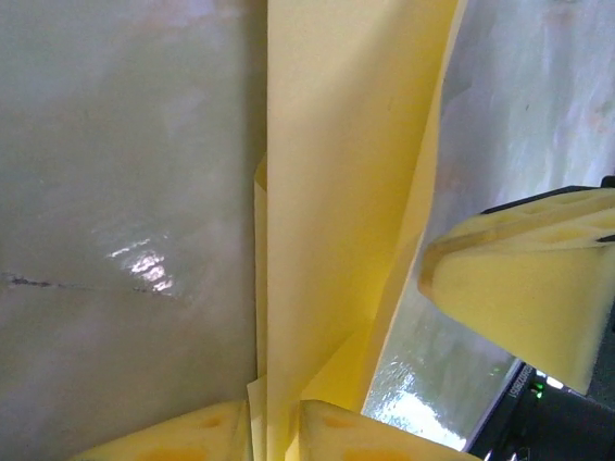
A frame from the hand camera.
Operator: To line the tool tip up with the yellow paper located at (x=352, y=76), do you move up or down in the image?
Robot: up
Operator: How far does the hand have to reach forward to get level with the yellow paper located at (x=352, y=76)? Round it.
Robot: 3 centimeters
Operator: which way to nudge the arm for the yellow paper located at (x=352, y=76), left or right
Robot: right
